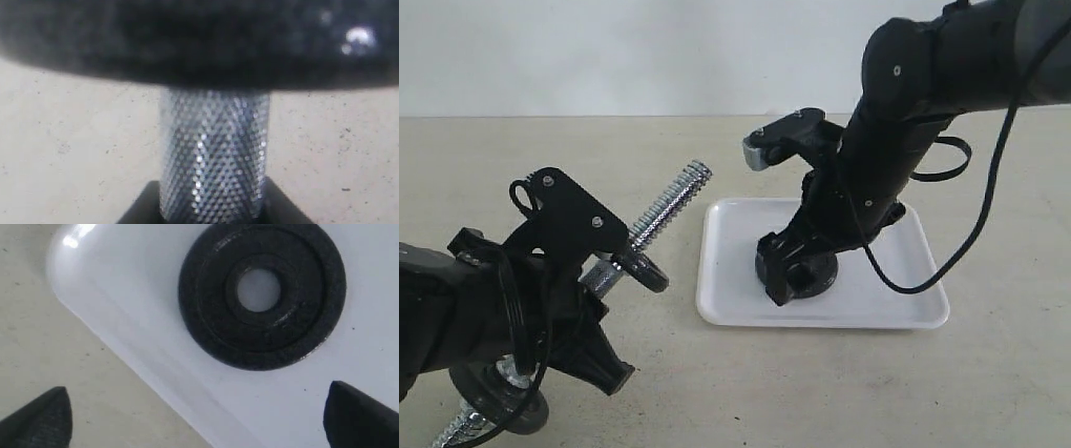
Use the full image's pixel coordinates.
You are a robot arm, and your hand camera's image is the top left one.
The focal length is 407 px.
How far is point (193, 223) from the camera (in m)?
0.10
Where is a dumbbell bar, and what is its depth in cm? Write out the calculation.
Pixel: (213, 158)
Edge pixels: (162, 218), (256, 220)
Apparent size = √((256 - 162)² + (220 - 218)²) = 94 px
Physical size ≈ 2.4 cm
Depth = focal length × physical size / apparent size = 407 × 2.4 / 94 = 10.4 cm
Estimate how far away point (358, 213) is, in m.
0.18
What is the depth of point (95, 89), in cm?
25.1
